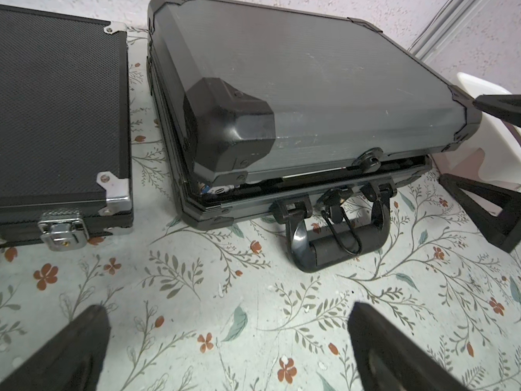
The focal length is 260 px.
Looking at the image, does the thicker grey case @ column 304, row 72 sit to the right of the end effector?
yes

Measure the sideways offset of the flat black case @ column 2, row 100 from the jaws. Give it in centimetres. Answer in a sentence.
The off-center distance of the flat black case @ column 2, row 100 from the gripper centerline is 17.0 centimetres to the left.

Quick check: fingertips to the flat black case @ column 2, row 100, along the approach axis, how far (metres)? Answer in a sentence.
Moving straight along its axis, the tool tip reaches the level of the flat black case @ column 2, row 100 after 0.129 metres.

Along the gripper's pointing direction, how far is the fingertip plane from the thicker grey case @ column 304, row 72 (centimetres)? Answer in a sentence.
The approach-axis offset between the TCP and the thicker grey case @ column 304, row 72 is 15.5 centimetres.

